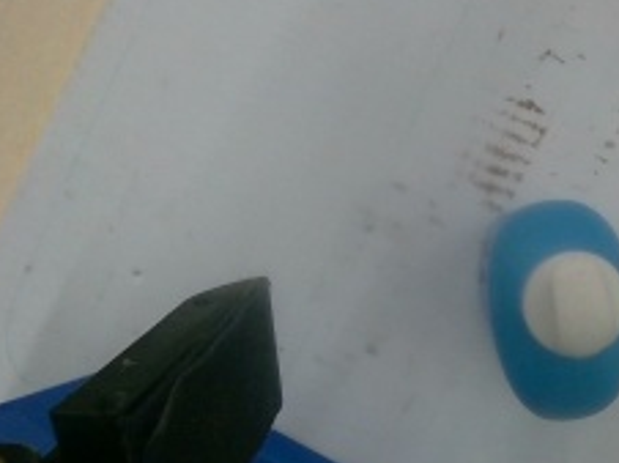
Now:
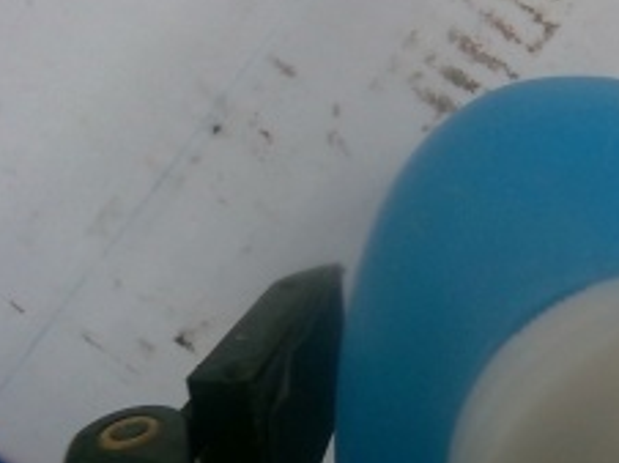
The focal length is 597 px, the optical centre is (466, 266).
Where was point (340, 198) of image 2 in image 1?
[443, 252]
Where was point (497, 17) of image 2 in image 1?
[511, 132]
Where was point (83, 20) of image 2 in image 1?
[289, 185]
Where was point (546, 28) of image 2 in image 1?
[540, 131]
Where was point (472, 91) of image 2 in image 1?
[504, 176]
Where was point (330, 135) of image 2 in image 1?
[430, 218]
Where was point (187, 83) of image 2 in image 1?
[348, 206]
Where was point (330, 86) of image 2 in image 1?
[425, 191]
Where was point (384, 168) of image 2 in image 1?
[464, 230]
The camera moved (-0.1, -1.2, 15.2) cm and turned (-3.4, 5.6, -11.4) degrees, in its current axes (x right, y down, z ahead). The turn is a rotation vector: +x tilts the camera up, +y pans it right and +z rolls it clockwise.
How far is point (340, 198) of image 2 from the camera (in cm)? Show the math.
In image 1: (443, 252)
Lens distortion: small
Corrected for the turn = (443, 252) rotated by (3.4, -5.6, 11.4) degrees = (391, 206)
Parallax in x = 391 - 340 = 51 px
Pixels from centre = 391 - 466 = -75 px
Depth = (focal length · move right - pixels from centre · move ahead) / parallax = (597 · (-0.1) - (-75) · 15.2) / 51 = (-59.7 - (-1140)) / 51 = 1080.3 / 51 = 21.2 cm
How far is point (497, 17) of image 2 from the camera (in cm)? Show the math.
In image 1: (511, 132)
Lens distortion: small
Corrected for the turn = (511, 132) rotated by (3.4, -5.6, 11.4) degrees = (483, 101)
Parallax in y = 101 - 17 = 84 px
Pixels from centre = 101 - 266 = -165 px
Depth = (focal length · move down - pixels from centre · move ahead) / parallax = (597 · (-1.2) - (-165) · 15.2) / 84 = (-716.4 - (-2508)) / 84 = 1791.6 / 84 = 21.3 cm
